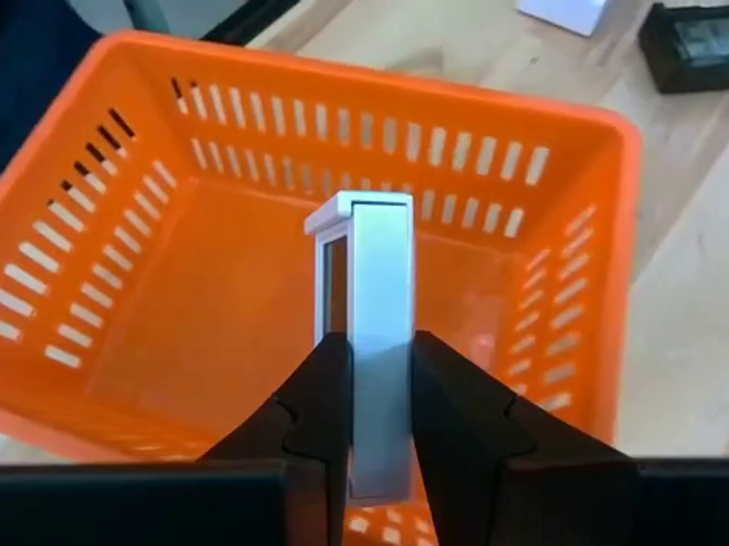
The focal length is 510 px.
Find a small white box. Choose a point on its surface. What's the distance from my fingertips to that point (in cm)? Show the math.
Where the fingertips would meet: at (391, 364), depth ≈ 10.9 cm
Small white box: at (375, 334), depth ≈ 10.1 cm
Ahead = object depth − fingertip depth = 10.1 − 10.9 = -0.8 cm
Right of the fingertips ≈ -0.4 cm
Down from the fingertips ≈ -0.7 cm
Straight-line distance = √(ahead² + right² + down²) = √((-0.8)² + (-0.4)² + (-0.7)²) = 1.1 cm
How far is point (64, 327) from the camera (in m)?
0.158
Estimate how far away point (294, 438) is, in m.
0.064
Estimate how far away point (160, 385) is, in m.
0.162
